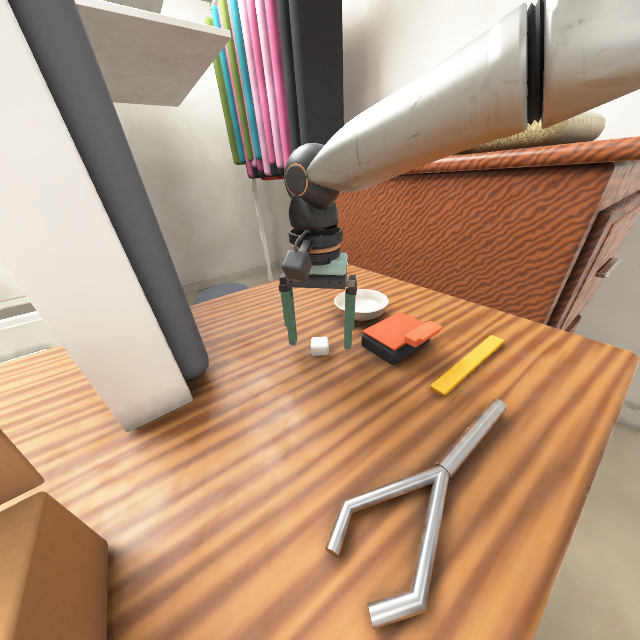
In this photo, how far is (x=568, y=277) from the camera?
0.597m

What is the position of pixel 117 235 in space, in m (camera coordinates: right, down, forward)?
(-0.200, -0.084, 0.243)

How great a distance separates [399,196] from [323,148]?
68.8cm

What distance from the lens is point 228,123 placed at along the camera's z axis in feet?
6.358

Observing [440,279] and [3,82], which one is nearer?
[3,82]

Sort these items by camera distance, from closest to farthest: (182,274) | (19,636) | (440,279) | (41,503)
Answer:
1. (19,636)
2. (41,503)
3. (440,279)
4. (182,274)

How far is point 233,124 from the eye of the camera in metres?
1.852

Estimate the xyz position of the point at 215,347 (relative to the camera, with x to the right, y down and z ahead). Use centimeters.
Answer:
(-19.2, 5.0, 45.2)

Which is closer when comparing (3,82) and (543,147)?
(3,82)

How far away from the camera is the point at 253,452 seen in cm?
27.2

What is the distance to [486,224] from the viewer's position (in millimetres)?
651

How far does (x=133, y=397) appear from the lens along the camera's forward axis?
0.967ft

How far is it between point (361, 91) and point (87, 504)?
219.4 centimetres

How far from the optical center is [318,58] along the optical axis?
1239 millimetres

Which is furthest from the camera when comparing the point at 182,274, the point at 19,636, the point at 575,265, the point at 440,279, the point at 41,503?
the point at 182,274

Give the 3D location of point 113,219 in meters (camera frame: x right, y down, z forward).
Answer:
(-0.199, -0.097, 0.237)

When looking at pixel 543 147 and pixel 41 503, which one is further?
pixel 543 147

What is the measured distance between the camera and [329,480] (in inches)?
9.53

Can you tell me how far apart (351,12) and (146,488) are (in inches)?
93.44

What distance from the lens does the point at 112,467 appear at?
0.268m

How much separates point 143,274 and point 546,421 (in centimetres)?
48.0

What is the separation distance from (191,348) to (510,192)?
76.0 centimetres

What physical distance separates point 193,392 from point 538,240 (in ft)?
2.581
